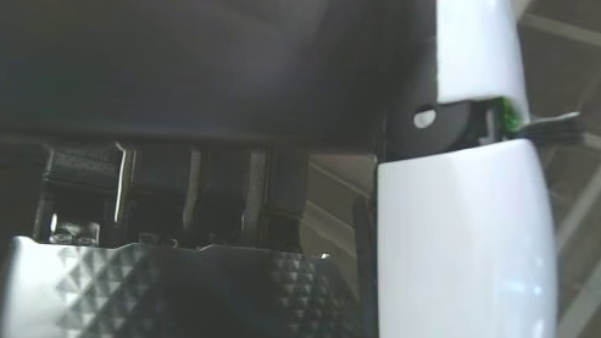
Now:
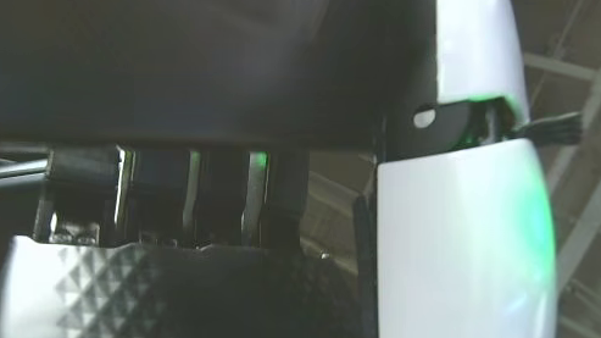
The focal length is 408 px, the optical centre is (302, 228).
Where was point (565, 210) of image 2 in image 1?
[569, 277]
